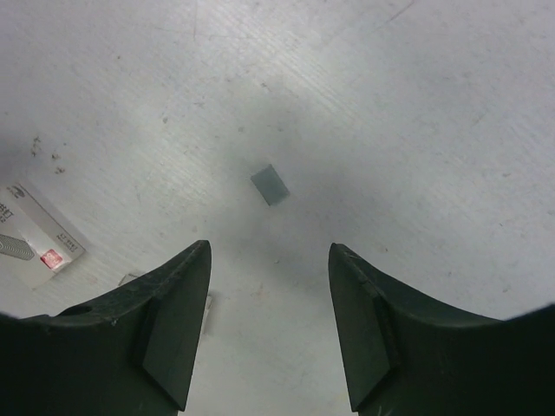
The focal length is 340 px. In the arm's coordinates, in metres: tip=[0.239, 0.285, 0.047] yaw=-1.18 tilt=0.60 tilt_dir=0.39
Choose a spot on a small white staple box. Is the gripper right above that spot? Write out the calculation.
Small white staple box: at (37, 247)
Going straight down, the gripper lands at: (270, 220)
Offset right in the image ≈ -0.122 m
Offset up in the image ≈ -0.010 m
Image right, in the arm's axes = (cos(yaw), sin(yaw)) = (cos(-1.18), sin(-1.18)) = (0.381, -0.925)
Image up, in the arm's axes = (-sin(yaw), cos(yaw)) = (0.925, 0.381)
Move = offset right · image right + offset up · image up = -0.122 · (0.381, -0.925) + (-0.010) · (0.925, 0.381) = (-0.056, 0.109) m
Target = tip + move = (0.239, 0.285) + (-0.056, 0.109) = (0.183, 0.394) m
Length of the move = √((-0.056)² + 0.109²) = 0.123 m
Lined up (within 0.02 m)? 0.123 ≥ 0.02, so no
